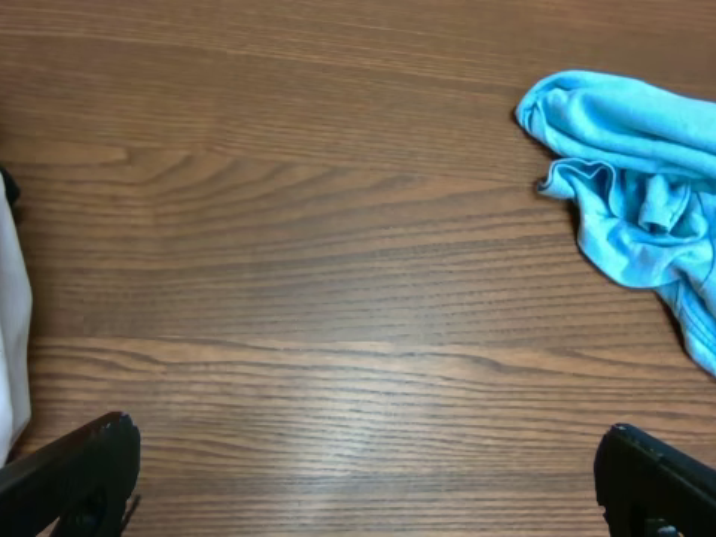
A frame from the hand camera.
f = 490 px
The gripper needs to line up with the light blue garment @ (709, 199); what side-to-side move does that take?
Right: 237 millimetres
If the end effector travels 100 millimetres straight along where it's pointed, does it stop short of the light blue garment?
Yes
